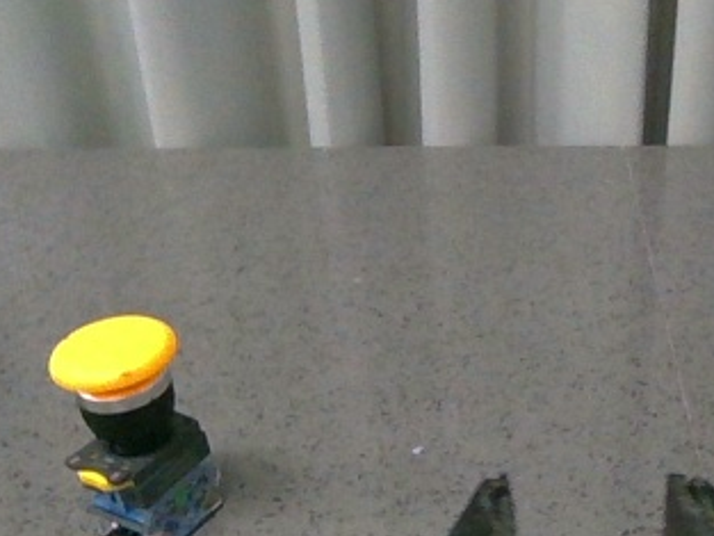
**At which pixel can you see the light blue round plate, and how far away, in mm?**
Not in this picture.

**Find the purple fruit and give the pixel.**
Purple fruit not visible.

